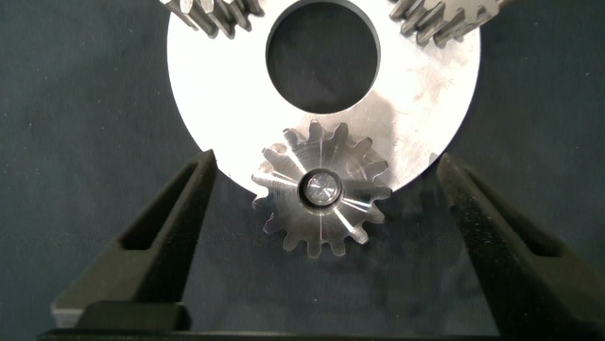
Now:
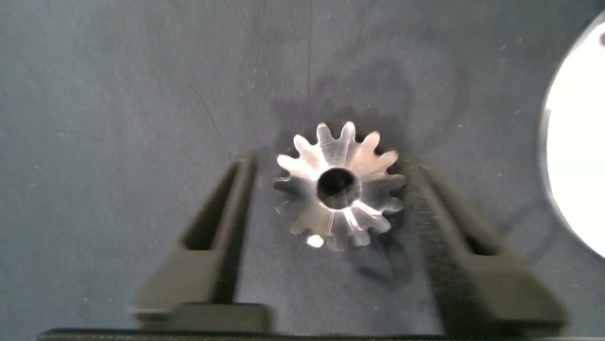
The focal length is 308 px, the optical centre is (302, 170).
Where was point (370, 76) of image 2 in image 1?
[20, 97]
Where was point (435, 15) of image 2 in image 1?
[54, 29]
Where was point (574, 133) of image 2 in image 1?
[199, 98]
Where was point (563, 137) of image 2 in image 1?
[193, 104]
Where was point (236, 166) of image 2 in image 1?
on the gripper
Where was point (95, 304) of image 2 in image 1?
out of view
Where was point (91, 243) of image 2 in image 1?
out of view
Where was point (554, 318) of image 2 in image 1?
on the gripper
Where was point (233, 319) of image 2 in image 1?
on the gripper
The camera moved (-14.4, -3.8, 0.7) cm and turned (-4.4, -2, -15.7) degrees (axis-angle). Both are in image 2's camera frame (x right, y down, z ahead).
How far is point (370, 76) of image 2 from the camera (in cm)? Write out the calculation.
Match in image 1: (20, 97)
Lens distortion: small
Corrected for the turn = (20, 97) rotated by (4.4, 2, 15.7) degrees = (64, 1)
Shift in x = 64 - 370 = -306 px
Pixels from centre = 64 - 302 = -238 px
Depth = (focal length * move right - pixels from centre * move ahead) / shift = (308 * (-14.4) - (-238) * 0.7) / (-306) = (-4435.2 - (-166.6)) / (-306) = -4268.6 / (-306) = 13.9 cm
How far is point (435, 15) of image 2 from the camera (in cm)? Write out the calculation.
Match in image 1: (54, 29)
Lens distortion: small
Corrected for the turn = (54, 29) rotated by (4.4, 2, 15.7) degrees = (111, -59)
Shift in x = 111 - 435 = -324 px
Pixels from centre = 111 - 302 = -191 px
Depth = (focal length * move right - pixels from centre * move ahead) / shift = (308 * (-14.4) - (-191) * 0.7) / (-324) = (-4435.2 - (-133.7)) / (-324) = -4301.5 / (-324) = 13.3 cm
